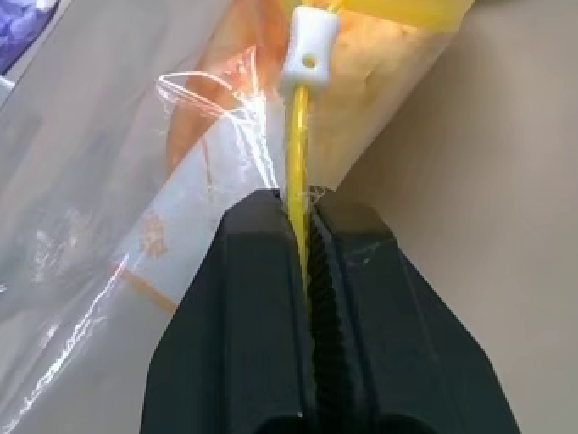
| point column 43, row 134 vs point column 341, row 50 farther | point column 43, row 134 |
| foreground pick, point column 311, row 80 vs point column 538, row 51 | point column 311, row 80 |
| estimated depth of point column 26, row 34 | 57.2cm |
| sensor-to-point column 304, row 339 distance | 6.7cm |
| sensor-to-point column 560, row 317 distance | 12.6cm |
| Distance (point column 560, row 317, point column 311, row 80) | 6.7cm |
